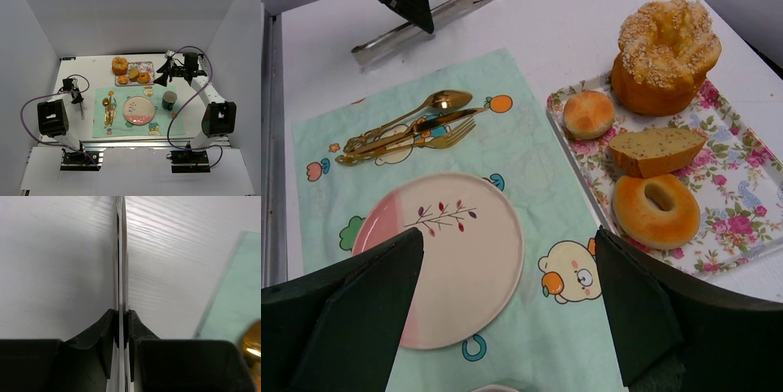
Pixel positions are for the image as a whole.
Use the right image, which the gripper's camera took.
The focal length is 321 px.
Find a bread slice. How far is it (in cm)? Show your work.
Position in the image: (657, 150)
Edge pixels: (611, 158), (703, 145)
Span in the image = √((703 - 611)² + (158 - 145)²) = 93 px
Actual span ≈ 10.2 cm
Distance from the camera = focal length × actual span / span in the image = 321 × 10.2 / 93 = 35.2 cm
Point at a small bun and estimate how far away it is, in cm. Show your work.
Position in the image: (588, 113)
Edge pixels: (563, 115), (614, 115)
Span in the image = 614 - 563 = 51 px
Actual span ≈ 6.4 cm
Distance from the camera = focal length × actual span / span in the image = 321 × 6.4 / 51 = 40.3 cm
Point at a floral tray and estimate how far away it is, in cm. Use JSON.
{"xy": [742, 204], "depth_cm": 36.2}
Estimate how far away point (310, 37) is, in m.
0.586
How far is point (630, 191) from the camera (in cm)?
34.5
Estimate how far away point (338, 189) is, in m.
0.435
